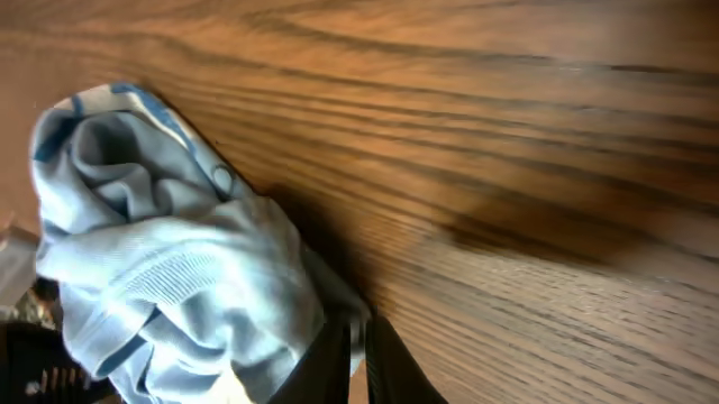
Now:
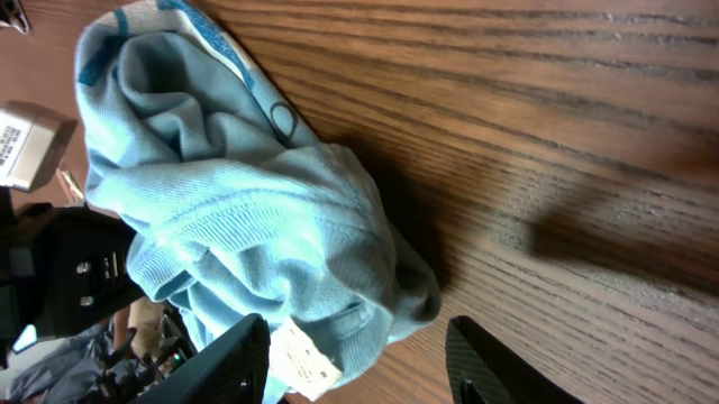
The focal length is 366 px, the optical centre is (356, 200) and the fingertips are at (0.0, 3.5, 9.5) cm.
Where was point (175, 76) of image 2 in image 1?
[127, 149]
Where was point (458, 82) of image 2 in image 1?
[382, 161]
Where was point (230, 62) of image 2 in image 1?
[175, 133]
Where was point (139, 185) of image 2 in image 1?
[85, 249]
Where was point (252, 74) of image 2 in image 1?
[193, 142]
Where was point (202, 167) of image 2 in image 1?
[143, 226]
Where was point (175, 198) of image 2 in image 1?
[118, 257]
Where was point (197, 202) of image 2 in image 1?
[138, 258]
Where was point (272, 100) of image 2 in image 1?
[212, 163]
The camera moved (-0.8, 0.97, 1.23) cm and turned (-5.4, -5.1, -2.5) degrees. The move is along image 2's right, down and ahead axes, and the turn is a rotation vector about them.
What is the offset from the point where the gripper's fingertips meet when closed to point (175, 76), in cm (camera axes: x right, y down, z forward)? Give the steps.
Match in image 1: (127, 149)
Lens distortion: small
Without the rotation = (127, 149) rotated by (5.4, 5.1, 2.5) degrees = (169, 108)
Parallax in y = 108 - 76 = 32 px
Pixels from centre = 108 - 200 = -92 px
Depth = (focal length × move down - pixels from centre × move ahead) / parallax = (366 × 0.97 - (-92) × 1.23) / 32 = (355.02 - (-113.16)) / 32 = 468.18 / 32 = 14.6 cm
Right of the camera = (x - centre x) × depth / focal length = (175 - 356) × 14.6 / 366 = -7.2 cm
Down from the camera = (y - centre y) × depth / focal length = (76 - 200) × 14.6 / 366 = -4.9 cm
From the fingertips = (right, down, depth) - fingertips = (-7.2, -4.9, 14.6) - (0.0, 3.5, 9.5) = (-7.2, -8.4, 5.1) cm
Would the fingertips close on that exact spot? no
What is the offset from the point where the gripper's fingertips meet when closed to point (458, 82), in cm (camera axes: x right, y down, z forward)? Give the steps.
Match in image 1: (382, 161)
Lens distortion: small
Without the rotation = (382, 161) rotated by (5.4, 5.1, 2.5) degrees = (418, 127)
Parallax in y = 127 - 82 = 45 px
Pixels from centre = 127 - 200 = -73 px
Depth = (focal length × move down - pixels from centre × move ahead) / parallax = (366 × 0.97 - (-73) × 1.23) / 45 = (355.02 - (-89.79)) / 45 = 444.81 / 45 = 9.9 cm
Right of the camera = (x - centre x) × depth / focal length = (458 - 356) × 9.9 / 366 = 2.8 cm
Down from the camera = (y - centre y) × depth / focal length = (82 - 200) × 9.9 / 366 = -3.2 cm
From the fingertips = (right, down, depth) - fingertips = (2.8, -3.2, 9.9) - (0.0, 3.5, 9.5) = (2.8, -6.7, 0.4) cm
Would the fingertips close on that exact spot? no
